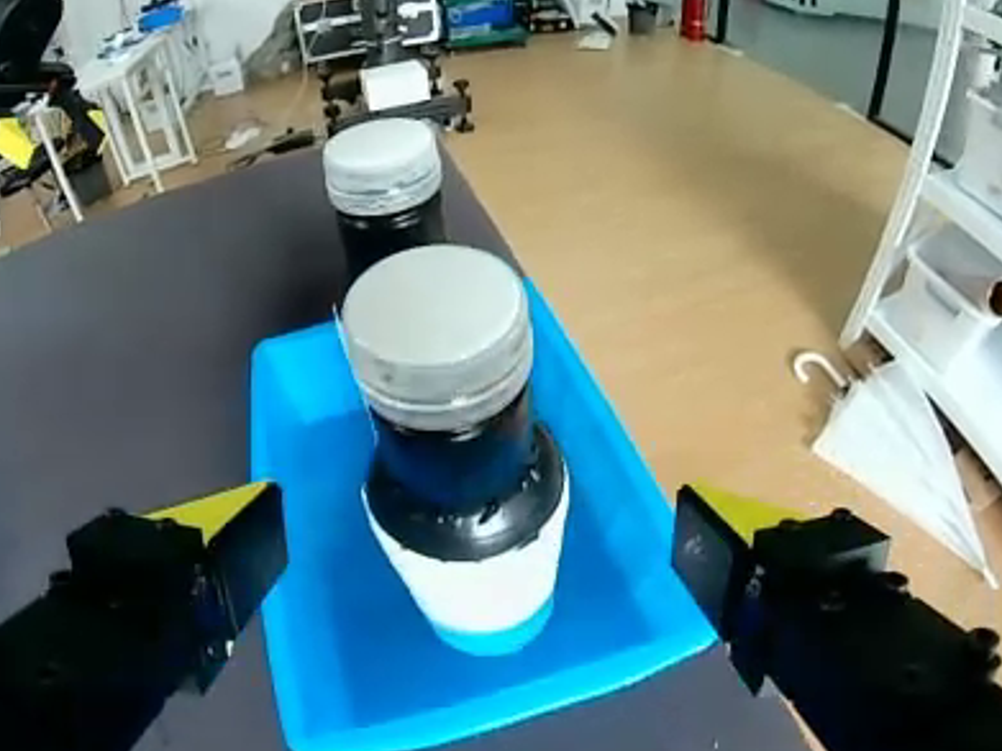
Input: Tell me the width of the grey cap @ (439, 331) in the real world. I need it in cm. Just the number.
Output: 3.8
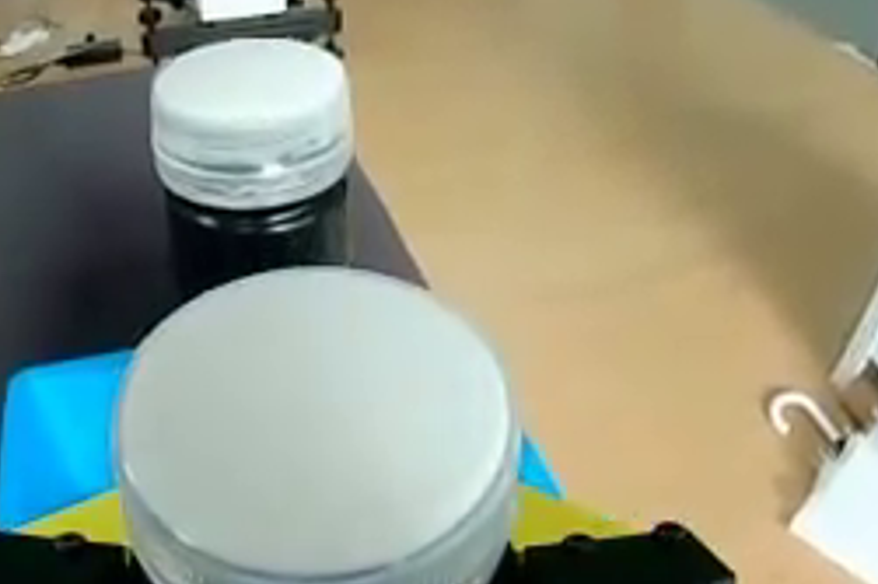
Input: Tell me the width of the cap @ (246, 113) in the real world. I need it in cm. Just the number.
Output: 3.8
